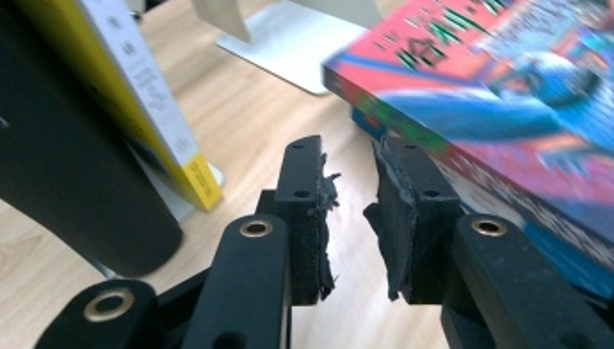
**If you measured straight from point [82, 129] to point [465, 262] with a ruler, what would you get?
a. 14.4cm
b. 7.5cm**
a

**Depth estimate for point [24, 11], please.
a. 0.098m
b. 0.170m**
b

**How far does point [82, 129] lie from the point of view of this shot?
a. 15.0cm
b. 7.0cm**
a

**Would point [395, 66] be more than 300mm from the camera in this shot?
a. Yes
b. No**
b

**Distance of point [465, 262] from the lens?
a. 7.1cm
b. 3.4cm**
a

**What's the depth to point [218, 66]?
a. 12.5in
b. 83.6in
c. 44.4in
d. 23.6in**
a

